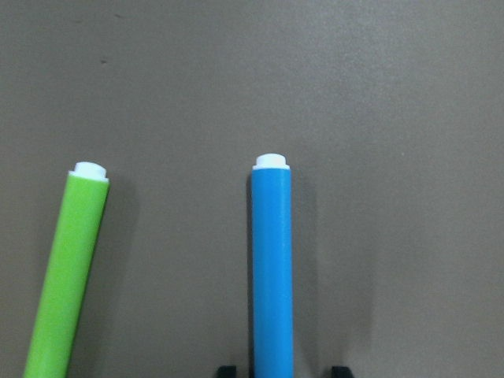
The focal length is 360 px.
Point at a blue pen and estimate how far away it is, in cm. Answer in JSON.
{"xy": [272, 259], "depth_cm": 14.2}
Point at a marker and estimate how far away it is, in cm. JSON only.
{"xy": [87, 188], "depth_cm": 14.1}
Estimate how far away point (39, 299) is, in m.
0.15
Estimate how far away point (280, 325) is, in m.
0.14
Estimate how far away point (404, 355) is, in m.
0.15
